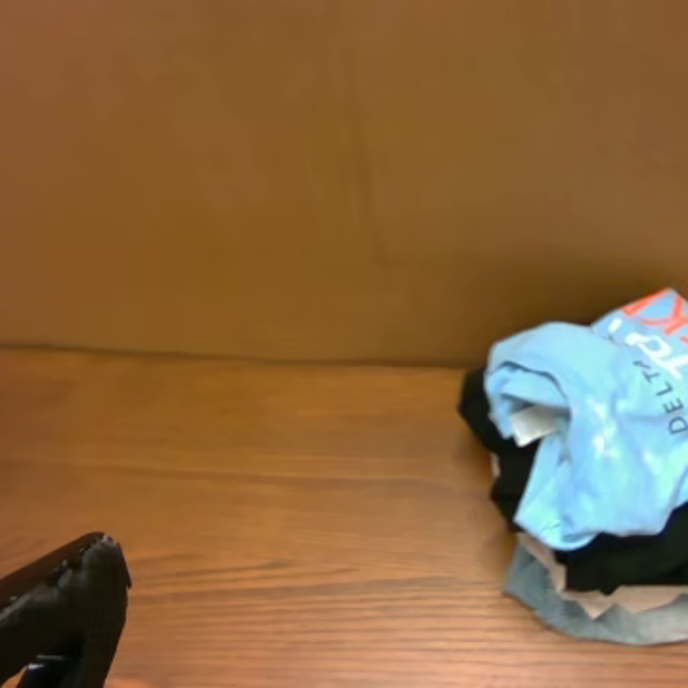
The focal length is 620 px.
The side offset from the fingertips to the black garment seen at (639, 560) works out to 17.2 centimeters right.
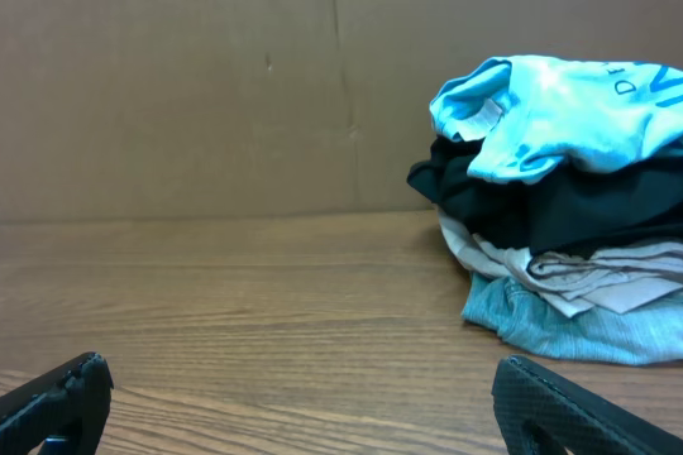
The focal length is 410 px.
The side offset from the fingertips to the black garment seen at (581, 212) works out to 19.7 centimeters right.
